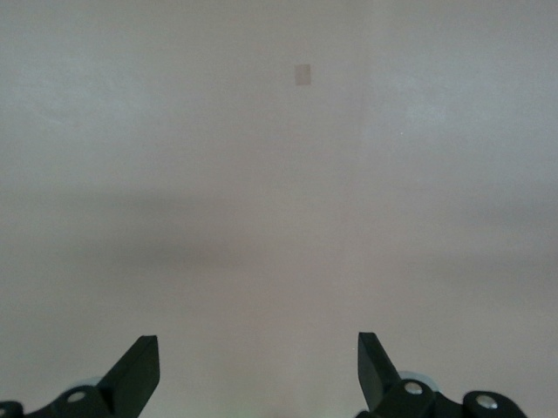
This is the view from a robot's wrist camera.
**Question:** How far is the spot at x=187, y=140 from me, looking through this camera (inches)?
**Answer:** Close to 20.9 inches.

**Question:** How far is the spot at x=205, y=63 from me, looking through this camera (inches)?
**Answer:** Close to 19.9 inches.

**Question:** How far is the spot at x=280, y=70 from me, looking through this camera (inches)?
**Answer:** Close to 19.9 inches.

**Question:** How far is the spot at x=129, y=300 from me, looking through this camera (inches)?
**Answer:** Close to 23.2 inches.

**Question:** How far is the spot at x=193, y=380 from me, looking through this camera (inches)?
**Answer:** Close to 24.5 inches.

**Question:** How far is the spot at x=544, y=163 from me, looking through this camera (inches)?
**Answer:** Close to 20.8 inches.

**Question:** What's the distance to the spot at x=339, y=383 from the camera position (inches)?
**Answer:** Roughly 24.4 inches from the viewpoint.

